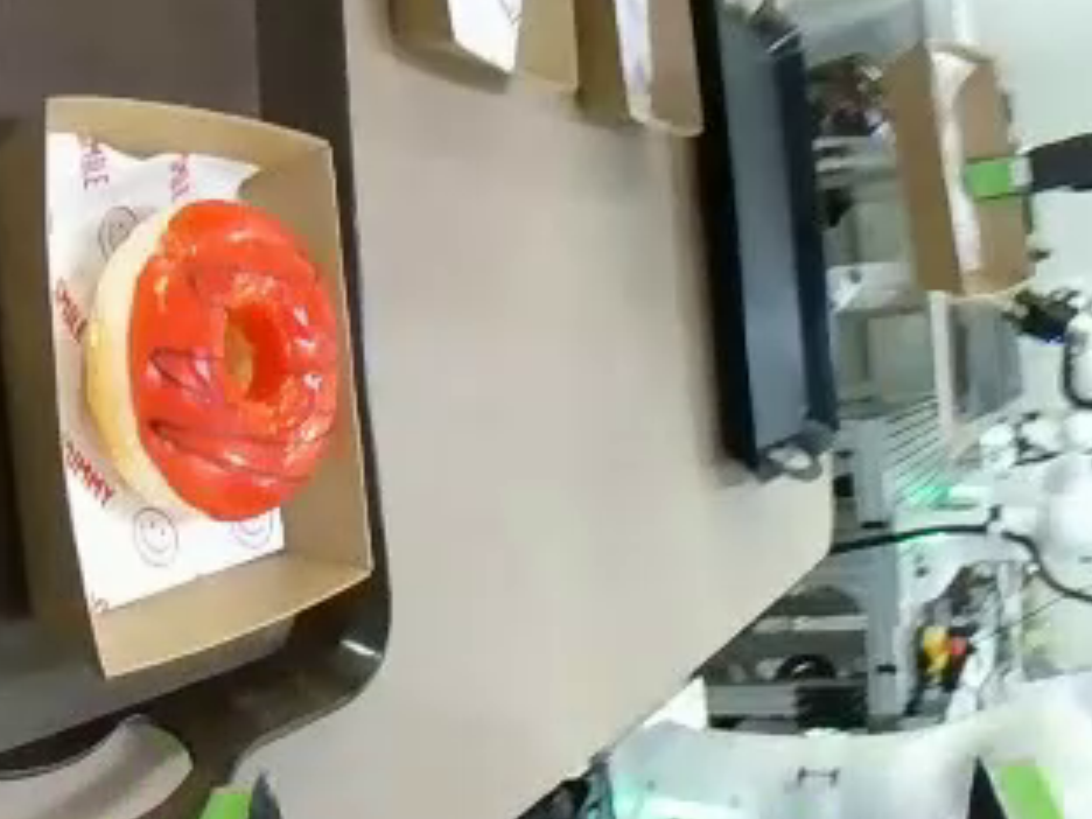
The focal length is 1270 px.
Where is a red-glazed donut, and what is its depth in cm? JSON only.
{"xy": [215, 411], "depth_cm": 33.4}
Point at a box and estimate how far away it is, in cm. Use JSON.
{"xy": [323, 558], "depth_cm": 40.4}
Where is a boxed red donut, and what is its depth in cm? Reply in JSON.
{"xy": [113, 183], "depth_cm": 32.9}
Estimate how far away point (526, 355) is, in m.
0.610
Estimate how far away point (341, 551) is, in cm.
40.4
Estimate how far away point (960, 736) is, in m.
1.053
